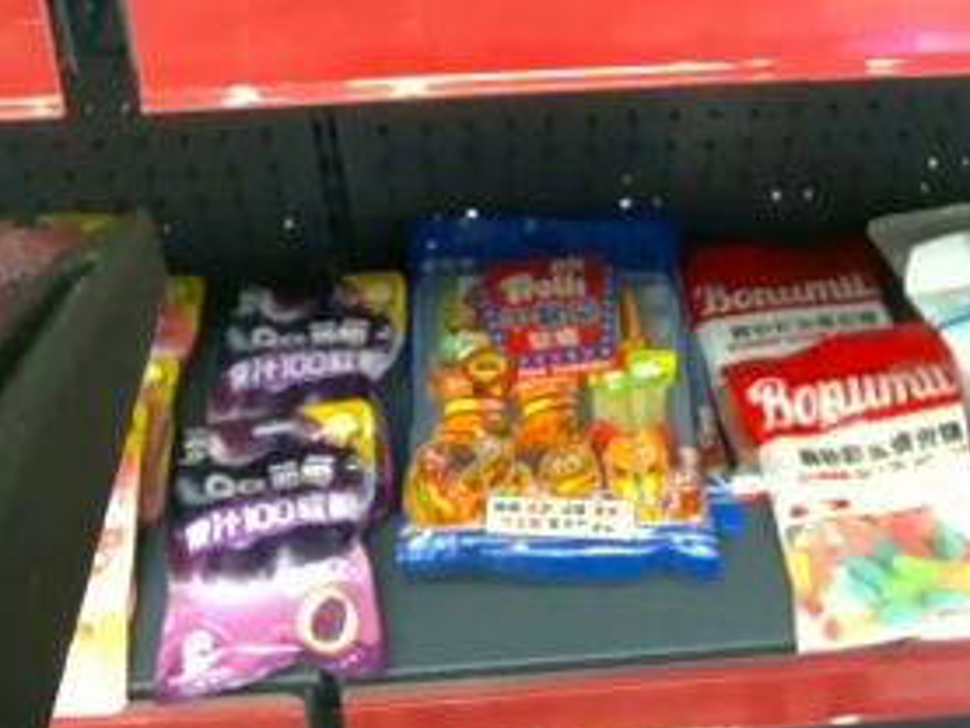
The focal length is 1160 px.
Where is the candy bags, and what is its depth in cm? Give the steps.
Position in the image: (537, 393)
Edges: (414, 395), (695, 395)
Apparent size = 695 - 414 = 281 px
Physical size ≈ 15.1 cm
Depth = focal length · physical size / apparent size = 1160 · 15.1 / 281 = 62.3 cm
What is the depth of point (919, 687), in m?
0.569
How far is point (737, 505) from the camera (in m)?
0.609
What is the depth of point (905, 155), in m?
0.708
